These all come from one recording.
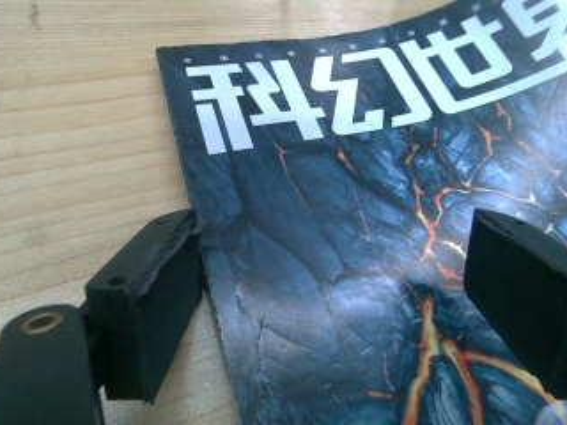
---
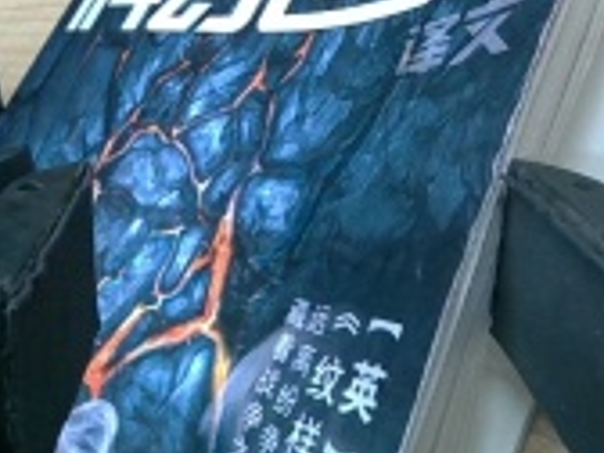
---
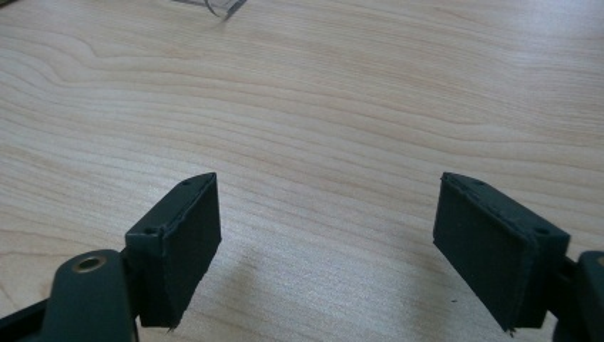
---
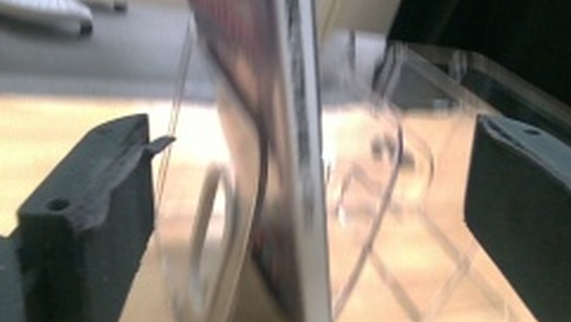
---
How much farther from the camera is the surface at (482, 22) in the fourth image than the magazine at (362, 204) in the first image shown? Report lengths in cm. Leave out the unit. 149.4
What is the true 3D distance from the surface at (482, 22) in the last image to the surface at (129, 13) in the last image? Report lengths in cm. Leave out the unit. 142.7
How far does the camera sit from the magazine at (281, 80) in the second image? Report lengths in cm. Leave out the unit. 16.4
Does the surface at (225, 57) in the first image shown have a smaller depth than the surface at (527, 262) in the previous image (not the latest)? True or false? False.
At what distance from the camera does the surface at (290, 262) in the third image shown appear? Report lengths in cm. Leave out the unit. 11.2
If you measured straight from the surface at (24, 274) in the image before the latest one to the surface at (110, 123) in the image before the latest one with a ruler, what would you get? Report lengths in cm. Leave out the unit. 7.6
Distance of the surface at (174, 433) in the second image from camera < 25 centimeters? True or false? True.
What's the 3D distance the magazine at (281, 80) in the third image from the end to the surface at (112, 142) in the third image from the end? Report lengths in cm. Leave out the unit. 5.2
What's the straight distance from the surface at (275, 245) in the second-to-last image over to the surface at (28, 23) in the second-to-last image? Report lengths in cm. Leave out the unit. 24.7
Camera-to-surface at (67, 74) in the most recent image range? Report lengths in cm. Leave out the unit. 161.9
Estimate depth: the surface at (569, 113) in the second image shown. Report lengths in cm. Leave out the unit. 10.4
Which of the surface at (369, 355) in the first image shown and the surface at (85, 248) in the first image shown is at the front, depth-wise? surface at (369, 355) in the first image shown
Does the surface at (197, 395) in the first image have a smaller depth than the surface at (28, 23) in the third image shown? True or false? True.
